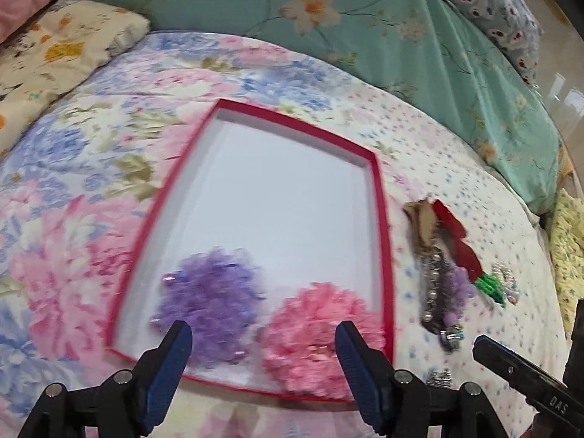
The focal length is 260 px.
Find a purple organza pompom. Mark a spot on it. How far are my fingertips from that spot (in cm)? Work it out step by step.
Where the fingertips would meet: pixel (261, 324), depth ≈ 13.1 cm
Purple organza pompom: pixel (215, 293), depth ≈ 16.7 cm
Forward = object depth - fingertip depth = 16.7 - 13.1 = 3.6 cm
Right of the fingertips ≈ -3.0 cm
Down from the fingertips ≈ -1.1 cm
Distance = √(forward² + right² + down²) = √(3.6² + (-3.0)² + (-1.1)²) = 4.8 cm
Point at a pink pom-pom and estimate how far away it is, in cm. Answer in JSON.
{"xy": [297, 341], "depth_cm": 16.1}
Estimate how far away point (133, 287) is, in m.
0.170
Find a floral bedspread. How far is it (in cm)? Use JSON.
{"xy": [49, 250], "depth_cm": 16.5}
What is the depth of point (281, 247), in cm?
22.8
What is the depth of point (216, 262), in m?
0.179
